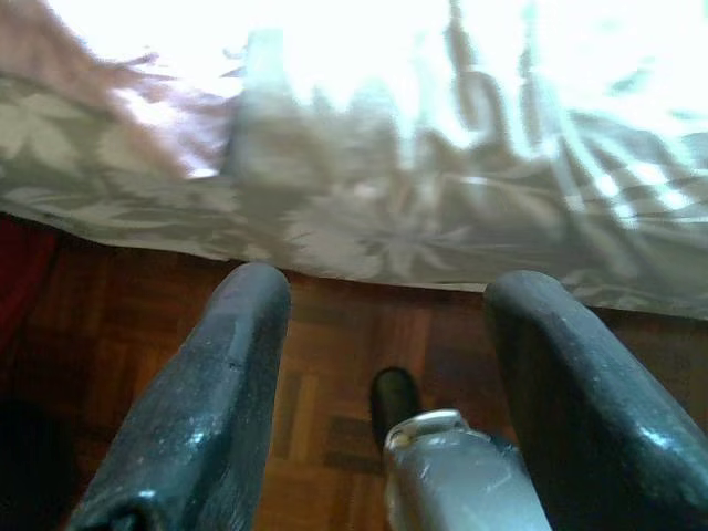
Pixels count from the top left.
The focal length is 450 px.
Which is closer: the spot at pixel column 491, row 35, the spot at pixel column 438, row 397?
spot at pixel column 491, row 35
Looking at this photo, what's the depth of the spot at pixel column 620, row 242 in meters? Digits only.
0.287
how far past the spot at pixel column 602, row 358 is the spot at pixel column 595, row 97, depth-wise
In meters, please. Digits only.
0.186
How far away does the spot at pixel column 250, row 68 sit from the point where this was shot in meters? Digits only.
0.257
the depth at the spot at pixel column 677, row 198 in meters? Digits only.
0.263
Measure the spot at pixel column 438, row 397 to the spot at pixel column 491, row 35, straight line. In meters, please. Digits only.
0.526
